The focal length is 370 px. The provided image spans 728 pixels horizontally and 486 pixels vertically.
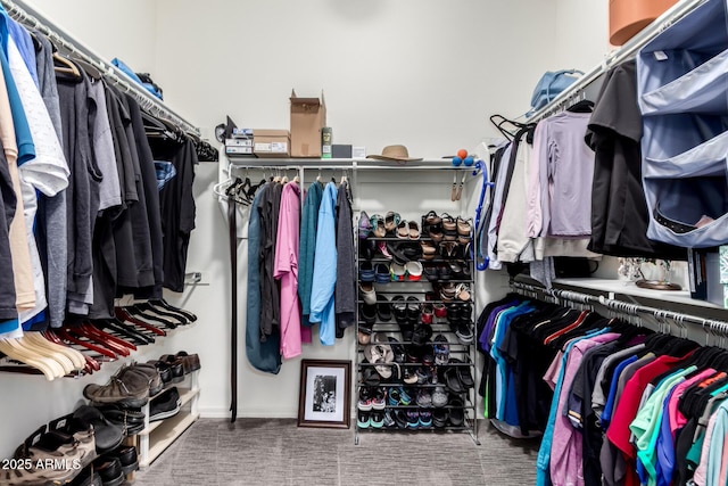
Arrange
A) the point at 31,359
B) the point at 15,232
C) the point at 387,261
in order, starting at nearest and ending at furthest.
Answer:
the point at 15,232 → the point at 31,359 → the point at 387,261

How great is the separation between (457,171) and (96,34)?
2.48m

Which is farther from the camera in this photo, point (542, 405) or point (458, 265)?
point (458, 265)

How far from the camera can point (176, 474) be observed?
2.03m

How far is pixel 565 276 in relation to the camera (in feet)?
7.22

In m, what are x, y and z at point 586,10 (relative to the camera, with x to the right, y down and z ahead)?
(1.48, -1.55, 2.45)

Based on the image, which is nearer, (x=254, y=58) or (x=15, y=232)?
(x=15, y=232)

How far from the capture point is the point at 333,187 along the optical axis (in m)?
2.41

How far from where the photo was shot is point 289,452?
2250 mm

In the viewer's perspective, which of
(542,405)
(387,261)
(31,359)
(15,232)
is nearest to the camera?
(15,232)

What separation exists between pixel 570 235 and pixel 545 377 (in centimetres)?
68

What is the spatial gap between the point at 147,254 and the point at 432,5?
2682 millimetres

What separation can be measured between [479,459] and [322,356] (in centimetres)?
122

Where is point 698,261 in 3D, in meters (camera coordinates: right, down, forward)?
(1.10, 0.06, 1.20)

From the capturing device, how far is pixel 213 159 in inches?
106

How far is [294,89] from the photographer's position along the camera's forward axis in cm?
280

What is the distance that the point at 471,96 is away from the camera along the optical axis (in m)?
2.80

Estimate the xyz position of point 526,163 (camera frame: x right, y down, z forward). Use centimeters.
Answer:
(86, -42, 196)

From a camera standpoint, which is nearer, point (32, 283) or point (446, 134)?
point (32, 283)

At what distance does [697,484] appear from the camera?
98 centimetres

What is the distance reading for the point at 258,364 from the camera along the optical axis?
2.38 metres

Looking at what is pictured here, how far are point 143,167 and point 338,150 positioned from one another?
122 centimetres

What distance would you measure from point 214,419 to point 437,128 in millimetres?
2727
